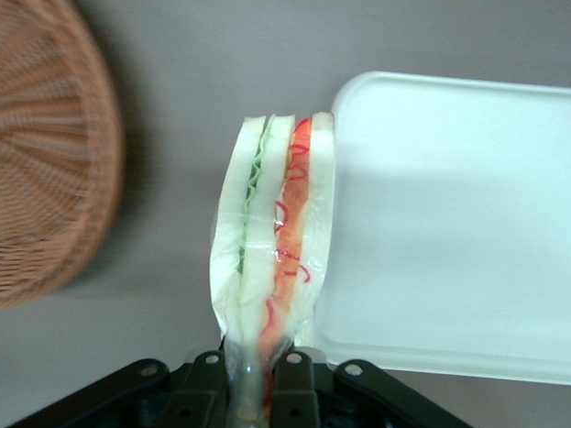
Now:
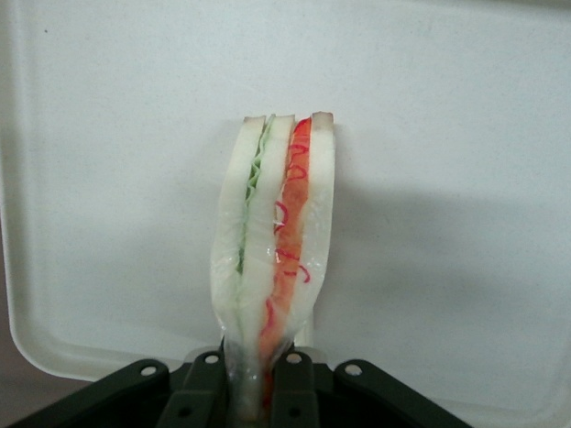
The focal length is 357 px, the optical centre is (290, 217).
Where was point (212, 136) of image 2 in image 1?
[464, 195]
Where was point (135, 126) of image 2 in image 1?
[410, 191]
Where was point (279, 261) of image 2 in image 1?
moved
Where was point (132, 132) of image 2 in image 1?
[408, 195]
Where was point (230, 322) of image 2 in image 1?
moved
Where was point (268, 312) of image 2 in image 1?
moved
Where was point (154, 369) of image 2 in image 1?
on the gripper
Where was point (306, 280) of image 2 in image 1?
moved
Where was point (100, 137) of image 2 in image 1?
[384, 199]
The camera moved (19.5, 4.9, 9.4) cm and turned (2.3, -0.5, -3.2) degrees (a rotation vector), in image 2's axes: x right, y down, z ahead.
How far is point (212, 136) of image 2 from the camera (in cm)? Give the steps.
In image 1: (464, 195)
Lens distortion: small
Without the rotation = (464, 195) rotated by (-2.3, 0.5, 3.2) degrees = (468, 219)
Shift in x = 468 - 212 = 256 px
Pixels from centre = 468 - 290 = 178 px
Depth = (focal length · move right - pixels from centre · move ahead) / shift = (357 · 19.5 - 178 · 9.4) / 256 = (6961.5 - 1673.2) / 256 = 5288.3 / 256 = 20.7 cm
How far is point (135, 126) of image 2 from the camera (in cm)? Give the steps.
In image 1: (410, 191)
Lens distortion: small
Without the rotation = (410, 191) rotated by (-2.3, 0.5, 3.2) degrees = (414, 212)
Shift in x = 414 - 135 = 279 px
Pixels from centre = 414 - 290 = 124 px
Depth = (focal length · move right - pixels from centre · move ahead) / shift = (357 · 19.5 - 124 · 9.4) / 279 = (6961.5 - 1165.6) / 279 = 5795.9 / 279 = 20.8 cm
